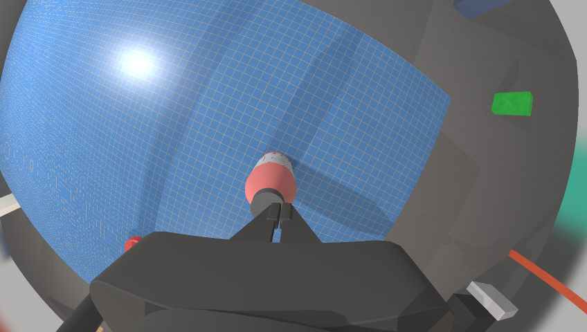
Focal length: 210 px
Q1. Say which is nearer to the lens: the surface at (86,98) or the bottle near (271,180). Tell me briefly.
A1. The closer one is the bottle near (271,180).

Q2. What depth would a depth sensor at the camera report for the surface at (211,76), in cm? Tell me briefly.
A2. Maybe 30.8 centimeters.

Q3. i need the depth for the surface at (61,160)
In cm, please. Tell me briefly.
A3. Roughly 31.0 centimeters.

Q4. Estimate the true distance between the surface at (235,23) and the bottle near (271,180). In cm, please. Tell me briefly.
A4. Looks like 28.4 centimeters.

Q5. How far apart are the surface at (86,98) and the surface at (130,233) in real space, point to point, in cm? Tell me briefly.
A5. ~32.6 centimeters

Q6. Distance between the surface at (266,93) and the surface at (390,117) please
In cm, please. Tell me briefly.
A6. Estimated: 21.8 centimeters.

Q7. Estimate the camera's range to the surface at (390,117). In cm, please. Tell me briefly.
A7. It's about 33.7 centimeters away.

